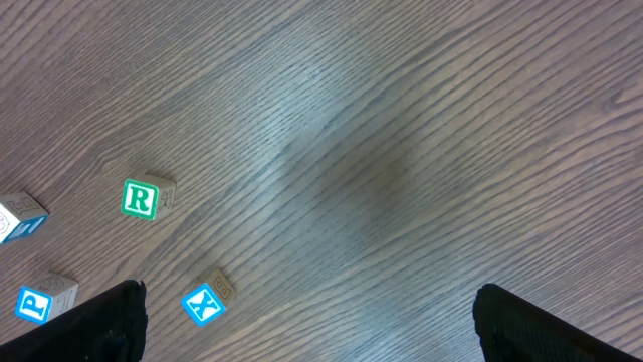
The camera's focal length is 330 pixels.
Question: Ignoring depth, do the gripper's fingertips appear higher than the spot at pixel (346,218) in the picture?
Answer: No.

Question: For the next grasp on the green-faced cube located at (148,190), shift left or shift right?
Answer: Left.

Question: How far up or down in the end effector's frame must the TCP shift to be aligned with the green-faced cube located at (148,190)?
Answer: Down 0.048 m.

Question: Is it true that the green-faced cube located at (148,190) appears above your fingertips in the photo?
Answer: Yes.

